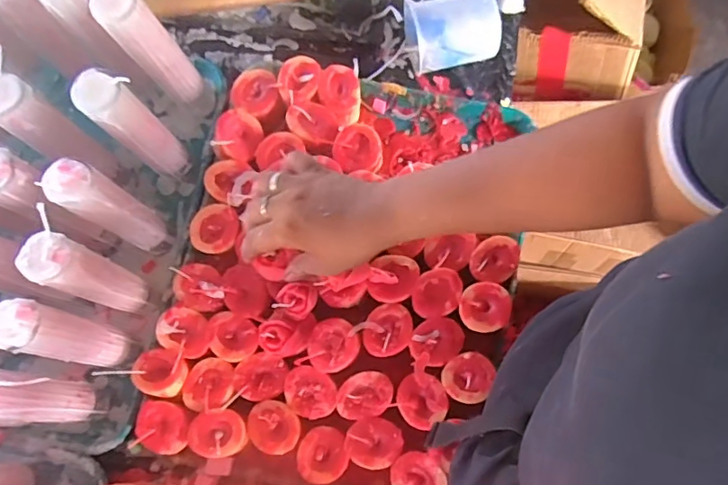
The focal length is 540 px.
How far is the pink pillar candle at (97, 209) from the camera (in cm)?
50.4
